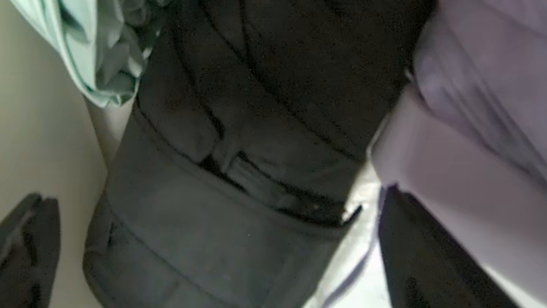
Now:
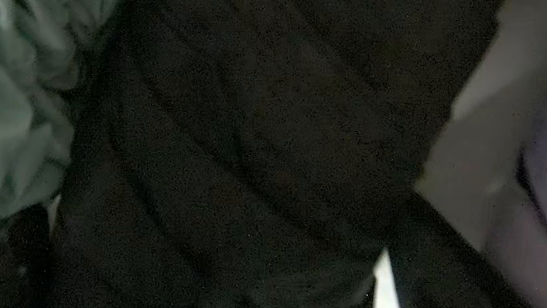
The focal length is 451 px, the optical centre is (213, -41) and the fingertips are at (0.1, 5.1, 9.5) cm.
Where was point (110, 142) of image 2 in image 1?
[170, 52]
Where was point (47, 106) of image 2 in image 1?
[126, 32]
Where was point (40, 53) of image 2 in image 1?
out of view
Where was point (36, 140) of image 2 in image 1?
[119, 53]
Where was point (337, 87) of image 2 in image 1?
[321, 8]
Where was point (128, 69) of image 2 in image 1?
[186, 2]
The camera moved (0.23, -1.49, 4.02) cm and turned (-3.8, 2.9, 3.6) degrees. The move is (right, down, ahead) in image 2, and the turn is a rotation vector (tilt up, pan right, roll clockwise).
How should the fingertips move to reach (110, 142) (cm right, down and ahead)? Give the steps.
Match in image 1: (170, 52)
Lens distortion: small
Without the rotation = (170, 52) rotated by (3.8, -2.9, -3.6) degrees = (152, 25)
Shift in y = 25 - 142 = -117 px
Pixels from centre = 25 - (-41) = 66 px
Depth = (focal length · move down - pixels from centre · move ahead) / shift = (451 · (-1.49) - 66 · 4.02) / (-117) = (-671.99 - 265.32) / (-117) = -937.31 / (-117) = 8.0 cm
Right of the camera ≈ -1.8 cm
Down from the camera ≈ 3.0 cm
Offset = (right, down, depth) - fingertips = (-1.8, 3.0, 8.0) - (0.1, 5.1, 9.5) = (-1.9, -2.1, -1.5) cm
Between the fingers? no
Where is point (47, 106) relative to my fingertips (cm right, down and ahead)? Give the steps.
Match in image 1: (126, 32)
Lens distortion: small
Without the rotation = (126, 32) rotated by (3.8, -2.9, -3.6) degrees = (107, 8)
Shift in y = 8 - 106 = -98 px
Pixels from centre = 8 - (-41) = 49 px
Depth = (focal length · move down - pixels from centre · move ahead) / shift = (451 · (-1.49) - 49 · 4.02) / (-98) = (-671.99 - 196.98) / (-98) = -868.97 / (-98) = 8.9 cm
Right of the camera ≈ -3.3 cm
Down from the camera ≈ 2.7 cm
Offset = (right, down, depth) - fingertips = (-3.3, 2.7, 8.9) - (0.1, 5.1, 9.5) = (-3.4, -2.4, -0.6) cm
Between the fingers? no
